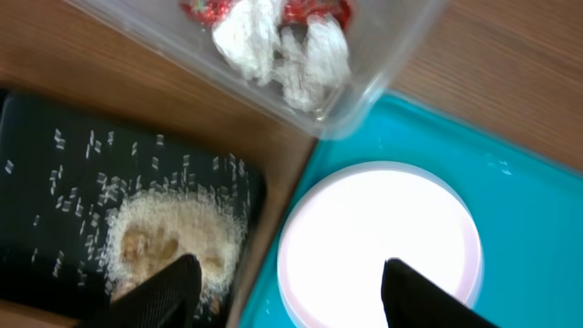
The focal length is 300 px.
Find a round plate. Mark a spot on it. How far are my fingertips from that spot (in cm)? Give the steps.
Where the fingertips would meet: at (289, 269), depth ≈ 9.5 cm
Round plate: at (381, 212), depth ≈ 27.6 cm
Forward = object depth - fingertip depth = 27.6 - 9.5 = 18.1 cm
Right of the fingertips ≈ 8.4 cm
Down from the fingertips ≈ 1.1 cm
Distance = √(forward² + right² + down²) = √(18.1² + 8.4² + 1.1²) = 20.0 cm
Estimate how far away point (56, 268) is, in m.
0.293
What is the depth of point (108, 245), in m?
0.288
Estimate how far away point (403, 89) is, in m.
0.267
